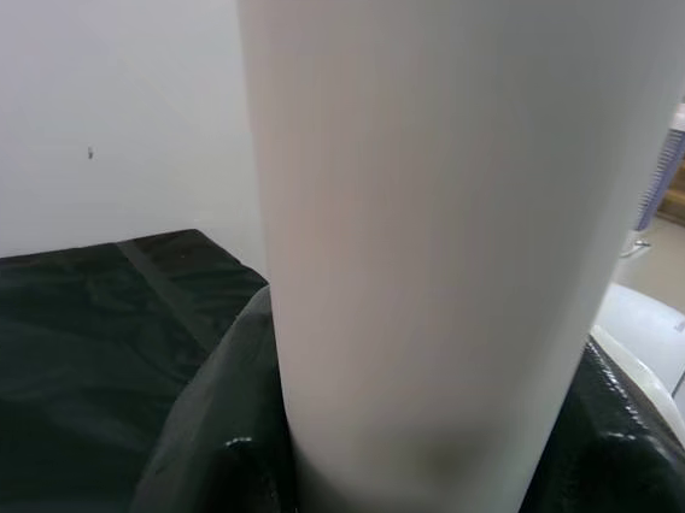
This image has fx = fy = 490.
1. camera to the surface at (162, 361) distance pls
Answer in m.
I'd say 0.404 m.
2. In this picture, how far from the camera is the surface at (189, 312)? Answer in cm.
It's roughly 47.8 cm from the lens.
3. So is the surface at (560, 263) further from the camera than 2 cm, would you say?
yes
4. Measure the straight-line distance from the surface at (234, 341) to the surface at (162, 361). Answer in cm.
My estimate is 36.9 cm.
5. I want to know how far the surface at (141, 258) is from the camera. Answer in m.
It's about 0.519 m away.
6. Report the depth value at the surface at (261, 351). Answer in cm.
6.5 cm, roughly.
